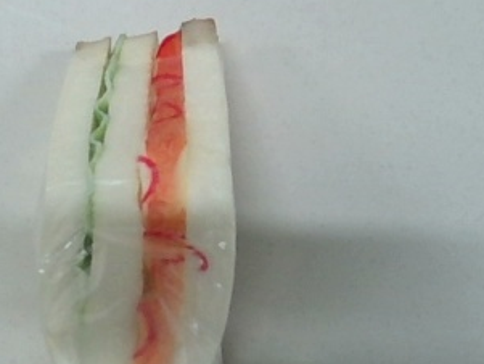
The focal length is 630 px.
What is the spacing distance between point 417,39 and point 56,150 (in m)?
0.14

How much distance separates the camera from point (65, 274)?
137 mm

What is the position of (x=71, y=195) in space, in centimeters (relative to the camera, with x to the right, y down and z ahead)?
(-4.1, 0.3, 14.6)

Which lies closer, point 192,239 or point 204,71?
point 192,239

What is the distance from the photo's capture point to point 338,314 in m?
0.24

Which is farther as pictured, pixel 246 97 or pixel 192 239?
pixel 246 97

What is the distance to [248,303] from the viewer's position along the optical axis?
0.761 ft

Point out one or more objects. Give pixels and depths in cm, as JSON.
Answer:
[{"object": "sandwich", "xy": [143, 250], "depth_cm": 14.1}]

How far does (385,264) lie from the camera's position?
238mm

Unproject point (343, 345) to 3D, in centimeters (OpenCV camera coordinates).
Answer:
(3.8, 6.2, 23.9)

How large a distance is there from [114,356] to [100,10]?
0.417 ft

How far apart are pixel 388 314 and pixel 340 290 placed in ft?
0.07

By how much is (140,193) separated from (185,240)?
0.051 feet

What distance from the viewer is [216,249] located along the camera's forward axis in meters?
0.14

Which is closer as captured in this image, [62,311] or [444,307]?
[62,311]

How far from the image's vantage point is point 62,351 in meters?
0.13

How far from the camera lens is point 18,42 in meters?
0.21

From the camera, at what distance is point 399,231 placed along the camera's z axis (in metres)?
0.24
